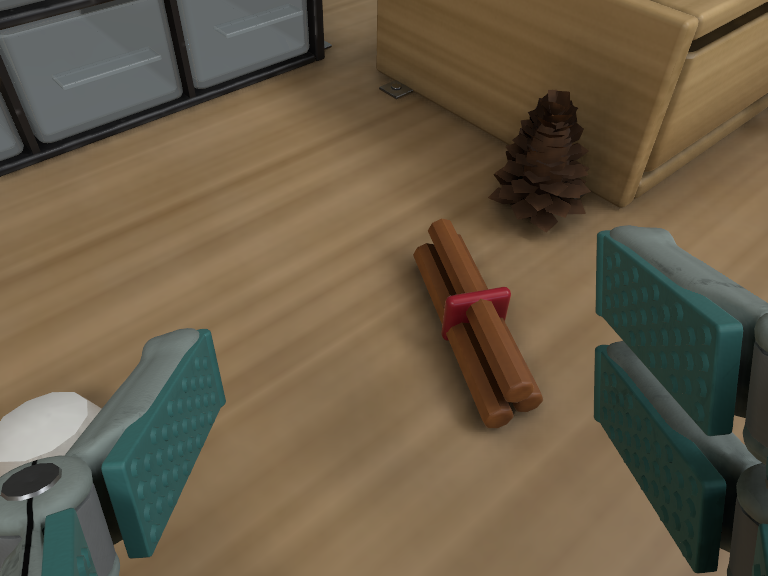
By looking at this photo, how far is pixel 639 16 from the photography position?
0.287 meters

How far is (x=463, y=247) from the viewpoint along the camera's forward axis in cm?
28.7

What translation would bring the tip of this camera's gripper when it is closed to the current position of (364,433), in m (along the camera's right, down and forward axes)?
(-0.012, 0.038, 0.116)

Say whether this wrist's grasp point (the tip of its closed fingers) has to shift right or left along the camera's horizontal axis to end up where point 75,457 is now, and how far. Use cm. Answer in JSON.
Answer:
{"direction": "left", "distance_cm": 5.1}

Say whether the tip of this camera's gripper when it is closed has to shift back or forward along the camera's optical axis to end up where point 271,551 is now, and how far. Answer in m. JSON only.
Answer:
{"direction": "forward", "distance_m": 0.084}

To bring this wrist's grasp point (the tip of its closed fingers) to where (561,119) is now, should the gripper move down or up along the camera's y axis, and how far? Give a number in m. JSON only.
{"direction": "up", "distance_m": 0.094}

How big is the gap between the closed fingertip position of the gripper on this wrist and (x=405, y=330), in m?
0.153

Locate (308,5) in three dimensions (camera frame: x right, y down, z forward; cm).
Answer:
(-5.0, -18.7, 43.0)

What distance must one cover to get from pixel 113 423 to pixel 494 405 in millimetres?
163

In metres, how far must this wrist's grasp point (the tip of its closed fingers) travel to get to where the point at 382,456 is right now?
0.118

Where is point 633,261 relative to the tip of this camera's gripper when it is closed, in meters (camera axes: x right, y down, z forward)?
(0.040, -0.022, -0.014)

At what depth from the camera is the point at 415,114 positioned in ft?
1.339

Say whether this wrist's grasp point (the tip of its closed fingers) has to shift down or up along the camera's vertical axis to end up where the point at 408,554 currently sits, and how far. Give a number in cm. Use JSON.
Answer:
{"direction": "down", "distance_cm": 7.0}

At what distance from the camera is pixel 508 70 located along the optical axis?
35.7cm

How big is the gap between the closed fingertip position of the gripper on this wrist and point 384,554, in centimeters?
11.0

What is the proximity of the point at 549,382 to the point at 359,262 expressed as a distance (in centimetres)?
10.5

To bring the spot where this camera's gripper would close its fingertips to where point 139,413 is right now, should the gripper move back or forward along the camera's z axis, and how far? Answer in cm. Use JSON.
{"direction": "back", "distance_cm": 2.2}

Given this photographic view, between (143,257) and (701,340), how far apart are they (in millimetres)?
272

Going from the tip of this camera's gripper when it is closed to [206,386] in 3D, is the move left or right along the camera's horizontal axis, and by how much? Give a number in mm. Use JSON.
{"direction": "left", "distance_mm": 41}

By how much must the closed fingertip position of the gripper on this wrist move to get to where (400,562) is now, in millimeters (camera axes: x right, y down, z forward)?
(1, 72, 82)
